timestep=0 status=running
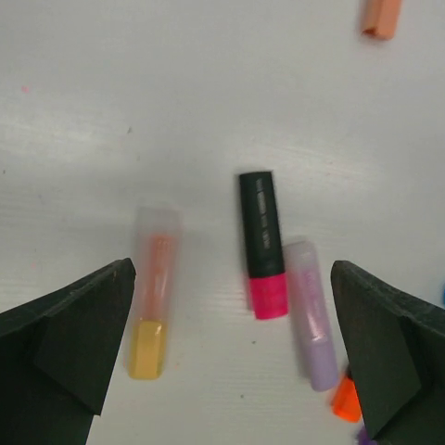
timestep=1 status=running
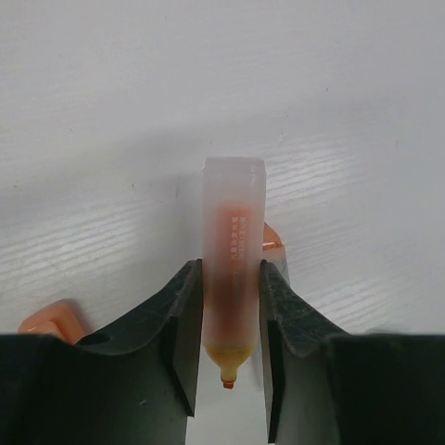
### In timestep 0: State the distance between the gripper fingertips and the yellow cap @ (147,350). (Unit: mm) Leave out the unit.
129

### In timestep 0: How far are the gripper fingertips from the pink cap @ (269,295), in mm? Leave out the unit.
115

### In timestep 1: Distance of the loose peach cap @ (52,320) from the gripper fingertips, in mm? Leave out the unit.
84

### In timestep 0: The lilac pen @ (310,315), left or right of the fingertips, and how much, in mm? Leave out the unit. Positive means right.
54

